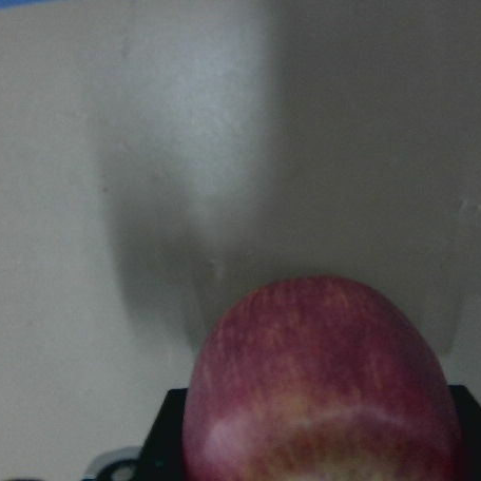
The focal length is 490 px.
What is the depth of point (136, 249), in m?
0.148
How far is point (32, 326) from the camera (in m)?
0.160
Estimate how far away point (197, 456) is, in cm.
10.7
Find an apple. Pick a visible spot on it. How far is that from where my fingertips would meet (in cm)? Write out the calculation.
Where the fingertips would meet: at (314, 405), depth ≈ 16.0 cm
Apple: at (316, 385), depth ≈ 10.7 cm
Forward = object depth − fingertip depth = 10.7 − 16.0 = -5.3 cm
Right of the fingertips ≈ -0.3 cm
Down from the fingertips ≈ -2.3 cm
Distance = √(forward² + right² + down²) = √((-5.3)² + (-0.3)² + (-2.3)²) = 5.8 cm
